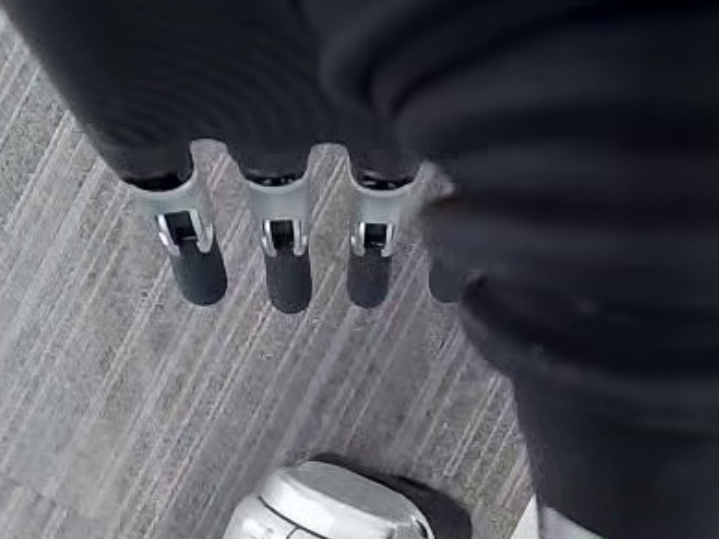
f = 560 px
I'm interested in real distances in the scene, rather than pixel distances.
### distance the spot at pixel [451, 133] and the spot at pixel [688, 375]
1.4 inches

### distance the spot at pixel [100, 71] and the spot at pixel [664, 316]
3.1 inches

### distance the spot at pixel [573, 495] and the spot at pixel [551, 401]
0.8 inches

